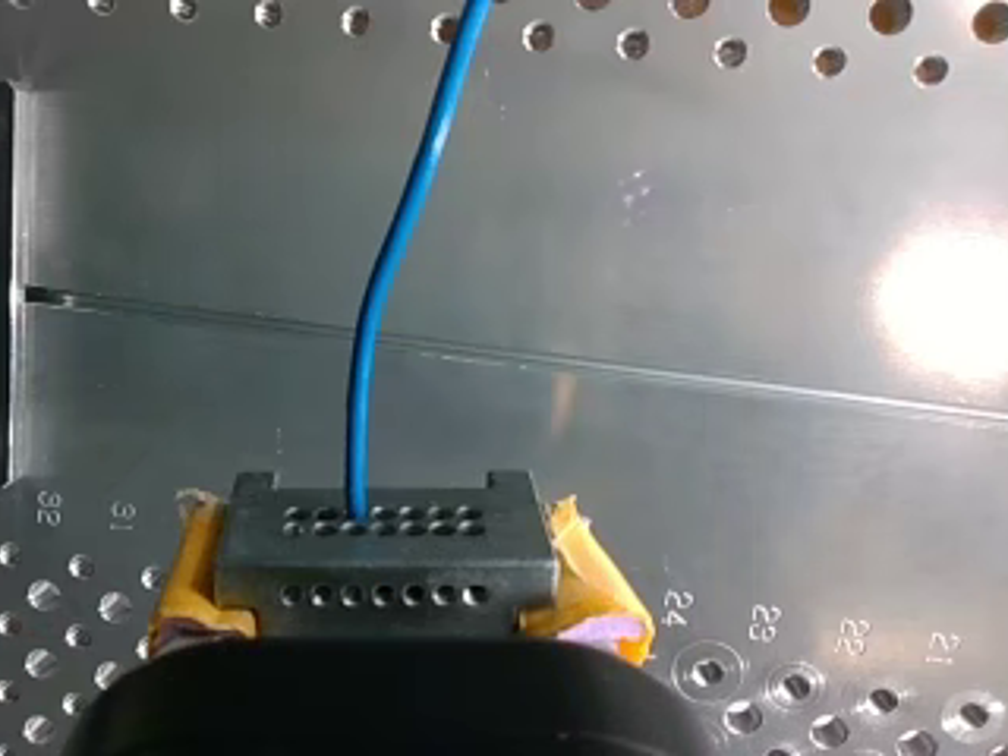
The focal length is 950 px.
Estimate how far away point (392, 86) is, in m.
0.21
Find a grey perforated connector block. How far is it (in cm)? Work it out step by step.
Pixel: (433, 571)
Edges: (218, 554), (552, 554)
Span in pixels = 552 - 218 = 334 px
Actual span ~ 4.0 cm
Distance from the camera = focal length * actual span / span in pixels = 950 * 4.0 / 334 = 11.4 cm
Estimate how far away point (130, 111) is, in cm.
22.3
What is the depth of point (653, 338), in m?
0.21
